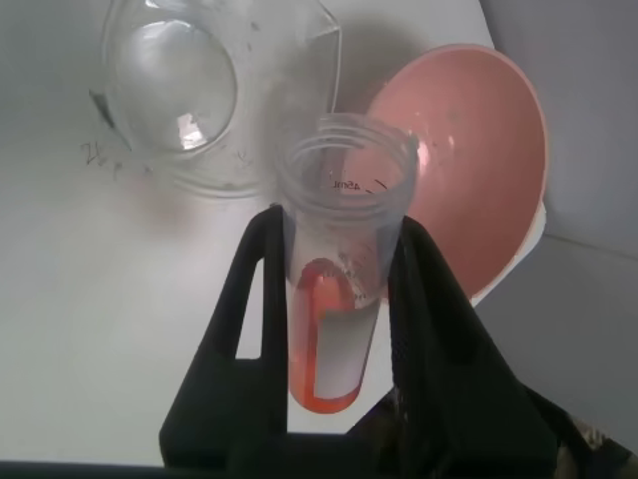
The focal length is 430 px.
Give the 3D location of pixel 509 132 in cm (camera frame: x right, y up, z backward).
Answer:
(12.0, 6.7, -27.7)

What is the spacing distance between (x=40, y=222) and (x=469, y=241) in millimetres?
261

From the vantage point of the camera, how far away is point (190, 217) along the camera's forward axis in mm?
251

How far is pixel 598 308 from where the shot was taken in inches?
16.84

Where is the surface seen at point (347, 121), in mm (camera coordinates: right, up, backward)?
(8, 34, -125)

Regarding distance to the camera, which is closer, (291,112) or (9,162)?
(9,162)

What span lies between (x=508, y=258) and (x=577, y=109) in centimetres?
12.3

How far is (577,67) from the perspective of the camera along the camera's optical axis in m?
0.290

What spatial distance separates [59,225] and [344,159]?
17.2 cm

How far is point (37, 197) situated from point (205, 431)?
197 mm

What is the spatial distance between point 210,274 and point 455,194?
177mm

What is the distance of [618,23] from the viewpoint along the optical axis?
25.3 centimetres

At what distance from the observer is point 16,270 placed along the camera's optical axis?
0.214 meters

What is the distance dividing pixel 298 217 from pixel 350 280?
0.072 feet

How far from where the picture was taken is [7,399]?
8.97 inches

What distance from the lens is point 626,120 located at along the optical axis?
0.947 ft

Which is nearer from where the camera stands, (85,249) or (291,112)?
(85,249)

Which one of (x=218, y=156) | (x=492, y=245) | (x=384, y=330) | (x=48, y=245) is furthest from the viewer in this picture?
(x=384, y=330)

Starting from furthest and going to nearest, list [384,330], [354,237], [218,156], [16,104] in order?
[384,330] > [218,156] > [16,104] > [354,237]

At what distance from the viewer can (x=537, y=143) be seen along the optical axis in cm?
27.0

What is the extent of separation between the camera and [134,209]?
235 millimetres

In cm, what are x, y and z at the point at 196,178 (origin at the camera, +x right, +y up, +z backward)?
(-7.1, 3.5, -24.7)

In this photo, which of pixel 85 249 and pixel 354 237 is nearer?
pixel 354 237
